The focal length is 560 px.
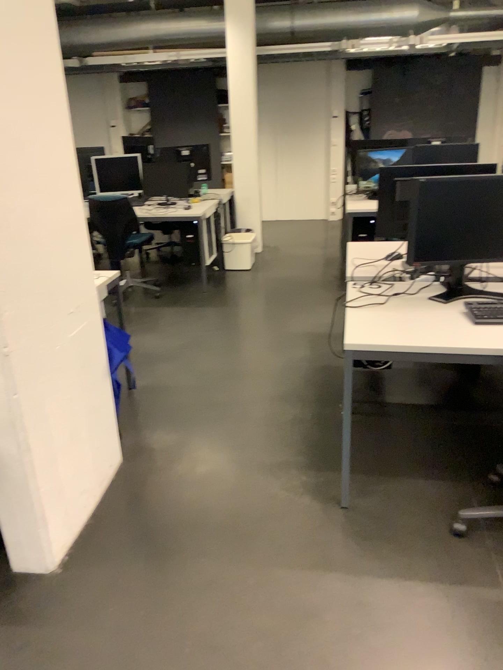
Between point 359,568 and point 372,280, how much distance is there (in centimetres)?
136

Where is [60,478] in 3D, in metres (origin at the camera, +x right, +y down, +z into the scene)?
(-0.69, 0.55, 2.03)

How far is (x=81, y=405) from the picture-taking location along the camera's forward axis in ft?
7.23

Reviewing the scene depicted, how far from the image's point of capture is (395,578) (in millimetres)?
1912

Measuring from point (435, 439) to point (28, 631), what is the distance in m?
1.90

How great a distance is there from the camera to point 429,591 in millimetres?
1850

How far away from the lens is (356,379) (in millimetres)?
3299

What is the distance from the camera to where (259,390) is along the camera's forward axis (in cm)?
327

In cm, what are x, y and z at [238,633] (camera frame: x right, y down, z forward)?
(-4, 96, 174)

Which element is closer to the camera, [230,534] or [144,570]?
[144,570]

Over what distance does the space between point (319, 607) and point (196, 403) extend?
59.7 inches

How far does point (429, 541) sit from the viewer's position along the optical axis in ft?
6.78

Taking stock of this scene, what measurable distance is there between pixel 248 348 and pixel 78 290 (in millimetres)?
1835

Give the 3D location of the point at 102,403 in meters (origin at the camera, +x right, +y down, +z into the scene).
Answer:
(-0.66, 0.33, 2.46)

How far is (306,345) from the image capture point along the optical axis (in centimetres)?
383

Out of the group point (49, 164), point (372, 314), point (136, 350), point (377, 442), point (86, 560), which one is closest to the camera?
point (49, 164)

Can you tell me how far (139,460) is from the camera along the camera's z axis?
8.66ft

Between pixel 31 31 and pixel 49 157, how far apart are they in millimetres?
392

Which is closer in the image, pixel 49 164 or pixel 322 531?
pixel 49 164

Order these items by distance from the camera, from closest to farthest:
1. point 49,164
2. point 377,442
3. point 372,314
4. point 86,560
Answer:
point 49,164, point 86,560, point 372,314, point 377,442

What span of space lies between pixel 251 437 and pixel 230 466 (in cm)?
26

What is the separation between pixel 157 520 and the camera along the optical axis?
2.23 meters

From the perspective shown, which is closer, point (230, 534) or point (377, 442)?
point (230, 534)
